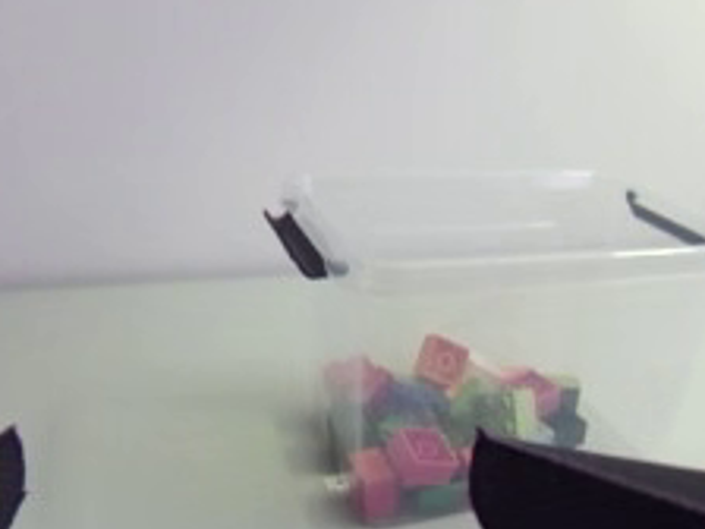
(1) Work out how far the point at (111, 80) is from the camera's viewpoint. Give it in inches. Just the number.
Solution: 26.9
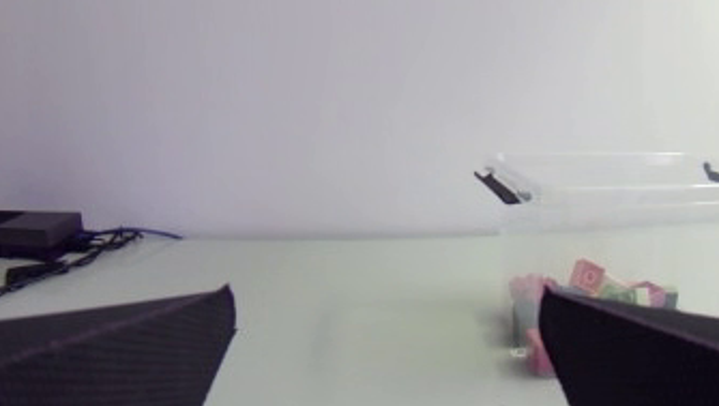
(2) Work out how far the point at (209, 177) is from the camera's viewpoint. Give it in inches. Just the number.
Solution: 31.4
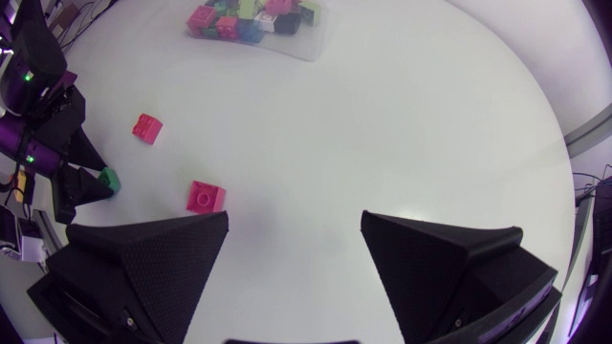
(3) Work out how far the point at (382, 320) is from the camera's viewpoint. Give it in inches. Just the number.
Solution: 6.9
